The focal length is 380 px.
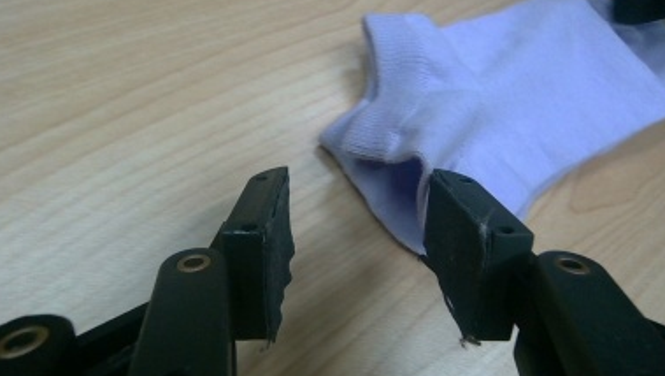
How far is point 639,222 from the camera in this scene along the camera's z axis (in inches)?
6.01

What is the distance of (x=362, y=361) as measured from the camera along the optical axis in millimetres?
110

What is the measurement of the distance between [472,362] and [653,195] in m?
0.113

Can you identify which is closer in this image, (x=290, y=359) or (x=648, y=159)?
(x=290, y=359)

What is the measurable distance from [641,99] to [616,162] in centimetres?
2.9

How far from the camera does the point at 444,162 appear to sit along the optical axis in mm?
109

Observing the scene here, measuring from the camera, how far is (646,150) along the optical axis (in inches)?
6.75

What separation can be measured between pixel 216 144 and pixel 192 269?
70 millimetres

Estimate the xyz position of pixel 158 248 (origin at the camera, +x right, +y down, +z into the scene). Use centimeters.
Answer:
(-5.2, 1.8, 11.2)

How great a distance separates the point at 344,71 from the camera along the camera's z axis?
15.7cm

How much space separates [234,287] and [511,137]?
0.109 m

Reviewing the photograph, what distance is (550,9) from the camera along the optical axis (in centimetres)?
17.2

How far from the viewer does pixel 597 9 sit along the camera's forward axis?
18.6 cm

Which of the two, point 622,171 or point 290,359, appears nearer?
point 290,359

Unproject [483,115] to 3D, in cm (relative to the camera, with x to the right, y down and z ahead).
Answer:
(5.3, -2.6, 13.5)

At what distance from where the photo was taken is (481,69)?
6.06 inches

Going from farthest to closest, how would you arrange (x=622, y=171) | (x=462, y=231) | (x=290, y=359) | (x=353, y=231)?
(x=622, y=171), (x=353, y=231), (x=290, y=359), (x=462, y=231)

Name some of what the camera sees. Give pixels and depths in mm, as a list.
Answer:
- sock (495, 90): 145 mm
